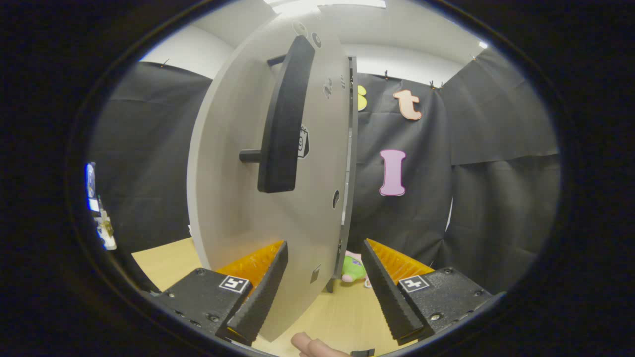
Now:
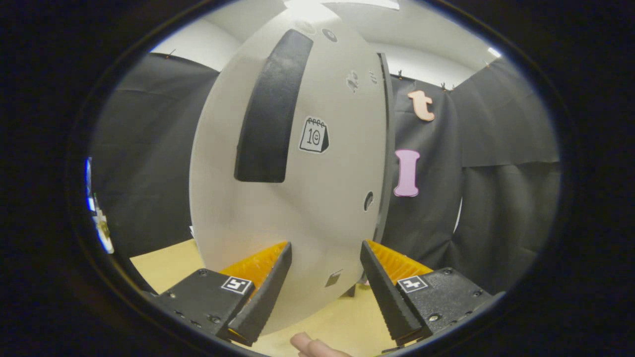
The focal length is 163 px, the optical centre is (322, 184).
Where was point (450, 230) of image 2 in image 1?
[442, 229]
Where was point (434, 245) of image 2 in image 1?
[426, 244]
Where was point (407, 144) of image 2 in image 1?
[392, 144]
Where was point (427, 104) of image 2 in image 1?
[414, 103]
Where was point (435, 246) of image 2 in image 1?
[427, 245]
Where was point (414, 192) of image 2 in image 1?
[401, 191]
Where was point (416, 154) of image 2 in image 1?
[402, 154]
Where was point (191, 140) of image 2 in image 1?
[188, 147]
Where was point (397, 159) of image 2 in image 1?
[382, 160]
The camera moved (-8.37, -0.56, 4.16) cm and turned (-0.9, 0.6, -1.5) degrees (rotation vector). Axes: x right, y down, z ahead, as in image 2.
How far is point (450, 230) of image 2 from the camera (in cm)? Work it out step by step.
Match in image 1: (442, 229)
Lens distortion: too large to triangulate
Depth ≈ 81.1 cm
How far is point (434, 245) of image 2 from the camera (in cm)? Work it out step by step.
Match in image 1: (426, 244)
Lens distortion: too large to triangulate
Depth ≈ 84.4 cm
